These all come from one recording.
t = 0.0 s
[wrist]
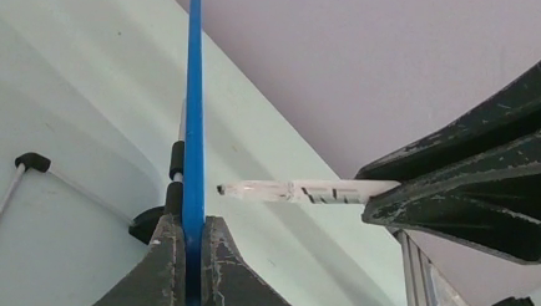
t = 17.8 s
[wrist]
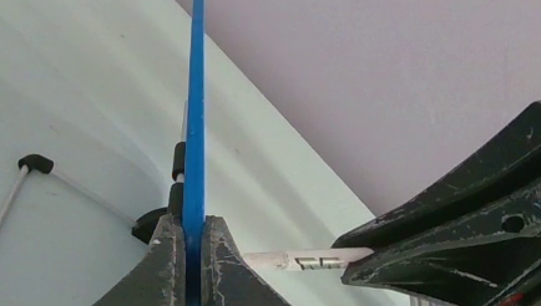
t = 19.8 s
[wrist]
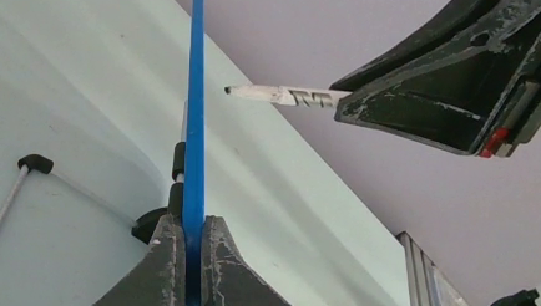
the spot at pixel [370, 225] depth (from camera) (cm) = 87.1
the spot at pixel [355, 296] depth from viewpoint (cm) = 64.9
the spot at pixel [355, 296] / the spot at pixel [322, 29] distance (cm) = 42.2
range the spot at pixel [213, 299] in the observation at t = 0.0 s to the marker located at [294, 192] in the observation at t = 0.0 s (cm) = 14.0
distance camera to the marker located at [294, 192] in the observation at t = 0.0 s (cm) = 22.6
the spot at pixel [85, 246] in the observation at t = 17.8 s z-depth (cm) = 35.8
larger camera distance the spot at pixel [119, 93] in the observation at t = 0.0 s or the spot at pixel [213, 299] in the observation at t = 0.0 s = spot at pixel [119, 93] in the observation at t = 0.0 s
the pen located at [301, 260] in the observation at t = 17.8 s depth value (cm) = 26.5
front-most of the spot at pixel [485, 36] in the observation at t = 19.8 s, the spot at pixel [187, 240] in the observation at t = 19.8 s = spot at pixel [187, 240] in the observation at t = 19.8 s
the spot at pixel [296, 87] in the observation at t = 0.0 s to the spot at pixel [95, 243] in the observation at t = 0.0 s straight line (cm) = 57.4
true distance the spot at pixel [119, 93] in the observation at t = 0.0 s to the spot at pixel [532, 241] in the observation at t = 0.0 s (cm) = 40.3
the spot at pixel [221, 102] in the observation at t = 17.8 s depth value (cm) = 72.3
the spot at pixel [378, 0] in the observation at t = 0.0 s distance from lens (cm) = 83.1
